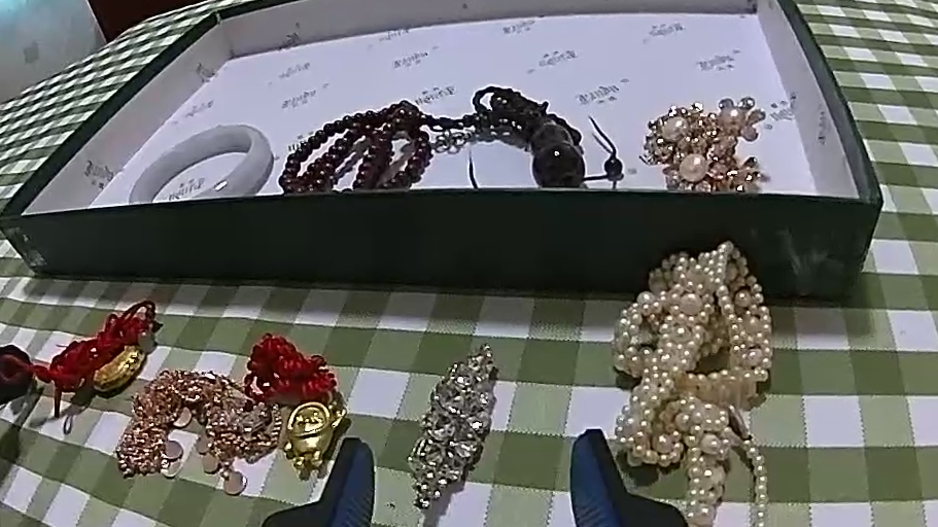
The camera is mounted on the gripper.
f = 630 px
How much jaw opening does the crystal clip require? It's about 16 mm across.
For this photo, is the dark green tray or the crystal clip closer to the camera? I'd say the crystal clip.
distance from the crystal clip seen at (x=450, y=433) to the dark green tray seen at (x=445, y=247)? It comes to 53 mm.
